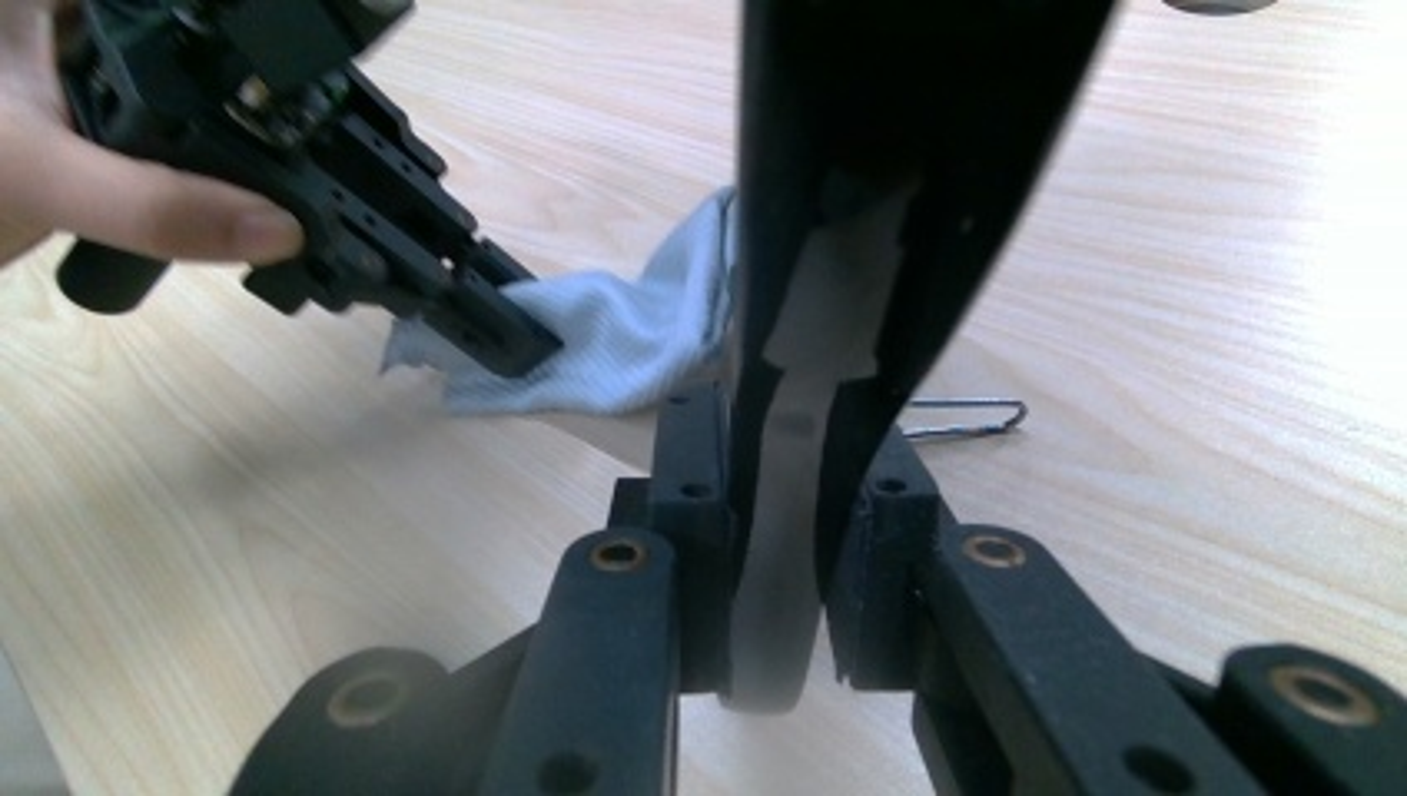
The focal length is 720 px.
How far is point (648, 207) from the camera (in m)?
0.312
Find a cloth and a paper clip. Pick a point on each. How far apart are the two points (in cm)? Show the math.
Cloth: at (638, 326), depth ≈ 23.1 cm
Paper clip: at (983, 429), depth ≈ 21.2 cm
Offset across the image ≈ 10.8 cm
Depth offset = 23.1 − 21.2 = 1.9 cm
Total distance = √(offset across the image² + depth offset²) = √(10.8² + 1.9²) = 11.0 cm
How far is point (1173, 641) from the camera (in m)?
0.167
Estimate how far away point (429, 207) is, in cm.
23.1
